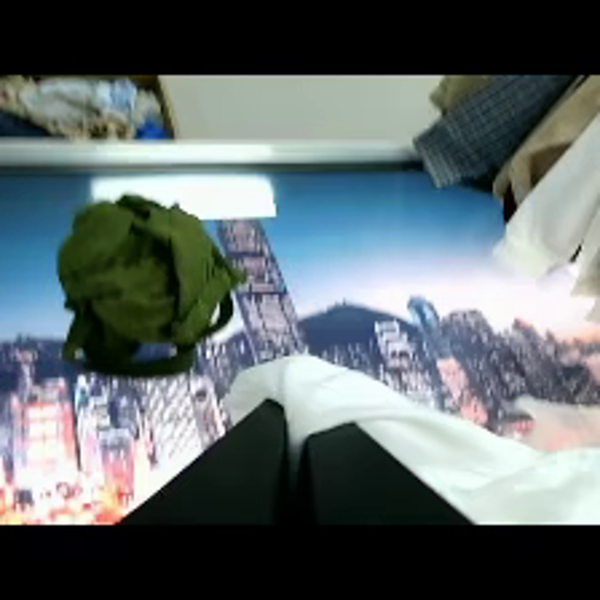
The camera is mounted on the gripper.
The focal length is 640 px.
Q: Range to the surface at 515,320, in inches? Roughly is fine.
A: About 40in
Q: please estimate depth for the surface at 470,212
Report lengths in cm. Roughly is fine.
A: About 118cm
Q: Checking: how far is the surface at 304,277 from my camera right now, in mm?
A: About 978mm
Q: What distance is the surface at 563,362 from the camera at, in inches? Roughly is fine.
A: About 39in
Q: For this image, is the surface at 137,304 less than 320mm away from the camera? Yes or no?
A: No
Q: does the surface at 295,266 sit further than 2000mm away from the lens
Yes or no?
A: No
